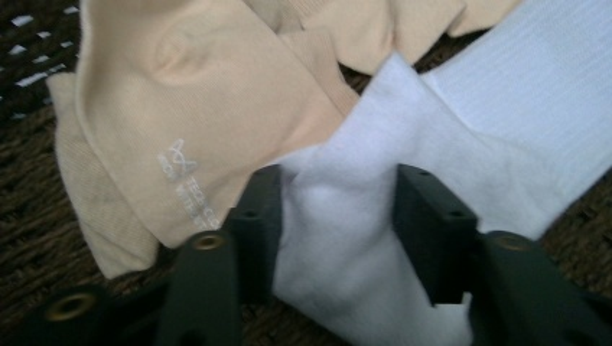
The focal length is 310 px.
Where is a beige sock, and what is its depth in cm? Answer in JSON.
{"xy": [202, 101], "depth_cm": 11.2}
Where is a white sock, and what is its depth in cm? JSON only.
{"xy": [347, 280], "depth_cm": 9.0}
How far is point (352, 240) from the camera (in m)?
0.09
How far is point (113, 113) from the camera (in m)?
0.10
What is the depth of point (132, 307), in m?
0.06
